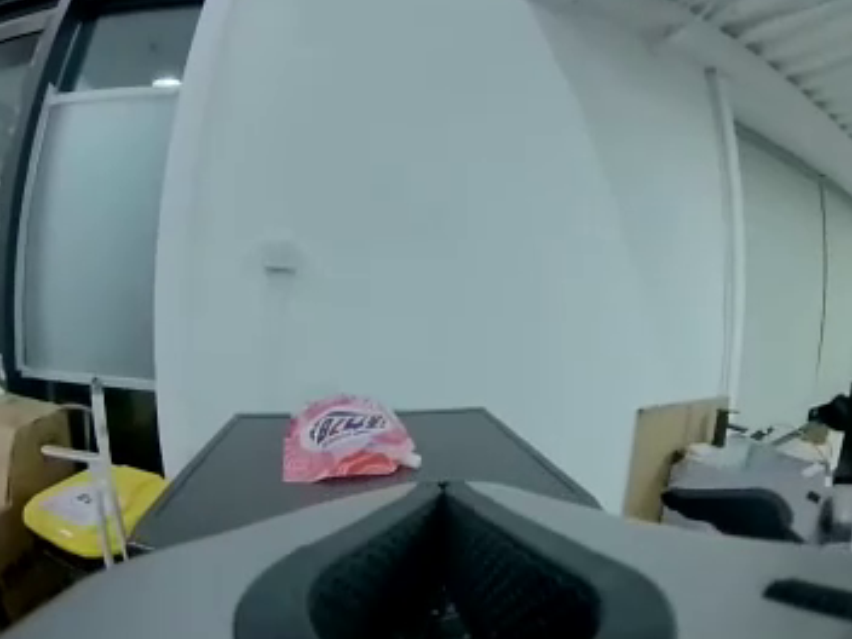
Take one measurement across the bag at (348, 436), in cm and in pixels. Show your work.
Actual span ≈ 21.4 cm
Endpoints: (285, 443), (408, 431)
Span in pixels = sqrt((408 - 285)^2 + (443 - 431)^2) = 124 px
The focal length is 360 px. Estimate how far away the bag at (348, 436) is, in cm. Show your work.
Distance from the camera = focal length * actual span / span in pixels = 360 * 21.4 / 124 = 62.1 cm
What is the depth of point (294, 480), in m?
0.488
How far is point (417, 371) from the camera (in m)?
1.127
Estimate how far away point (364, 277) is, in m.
1.077
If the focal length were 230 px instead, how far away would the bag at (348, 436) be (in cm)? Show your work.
Distance from the camera = focal length * actual span / span in pixels = 230 * 21.4 / 124 = 39.7 cm
